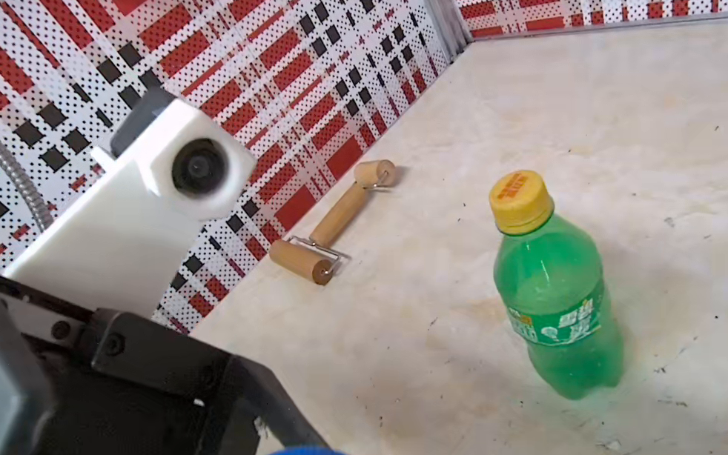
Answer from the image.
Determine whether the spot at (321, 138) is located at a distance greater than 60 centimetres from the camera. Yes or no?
Yes
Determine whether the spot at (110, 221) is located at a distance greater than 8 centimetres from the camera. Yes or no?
Yes
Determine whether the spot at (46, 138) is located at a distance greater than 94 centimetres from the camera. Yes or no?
No
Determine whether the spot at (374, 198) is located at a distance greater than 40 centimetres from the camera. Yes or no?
Yes
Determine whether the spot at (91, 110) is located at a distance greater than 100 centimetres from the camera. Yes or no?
No
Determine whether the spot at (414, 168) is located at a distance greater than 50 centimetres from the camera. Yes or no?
Yes
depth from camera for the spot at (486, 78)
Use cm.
About 72 centimetres
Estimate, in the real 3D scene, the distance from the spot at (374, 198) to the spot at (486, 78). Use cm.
About 24 centimetres
